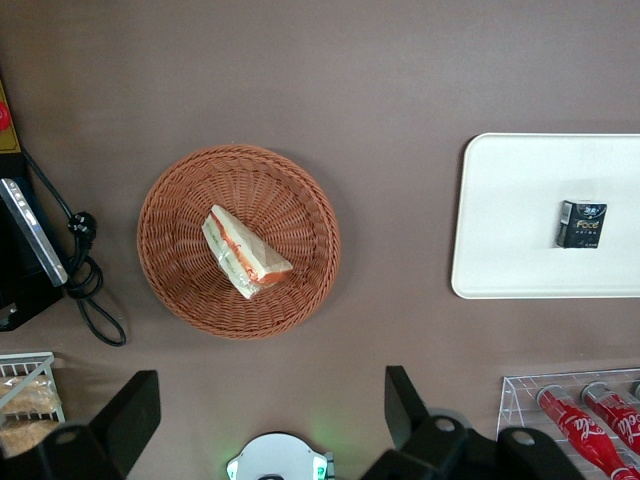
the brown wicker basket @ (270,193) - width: 11 inches
